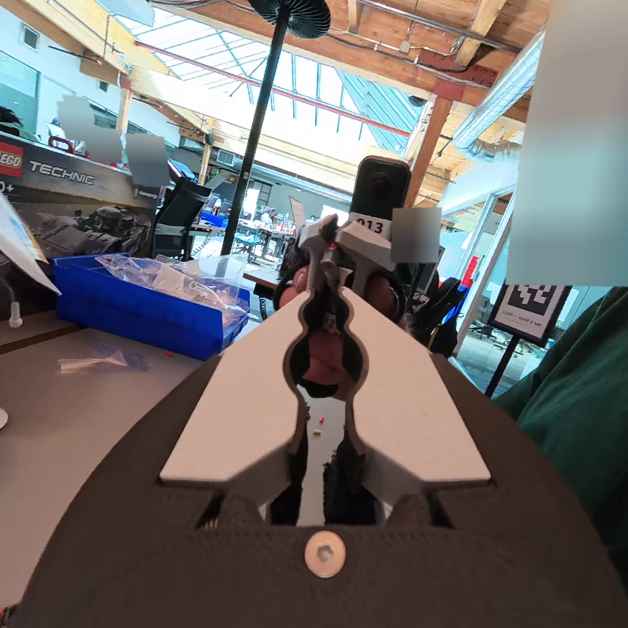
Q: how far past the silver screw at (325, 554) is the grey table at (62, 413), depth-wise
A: 324 millimetres.
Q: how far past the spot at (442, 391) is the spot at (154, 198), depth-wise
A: 705 millimetres.
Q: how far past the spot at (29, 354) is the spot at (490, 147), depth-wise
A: 3851 millimetres.
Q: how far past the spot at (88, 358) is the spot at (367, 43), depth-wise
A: 3340 millimetres.
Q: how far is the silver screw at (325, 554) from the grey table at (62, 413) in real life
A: 434 millimetres.
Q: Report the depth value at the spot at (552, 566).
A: 48 millimetres.
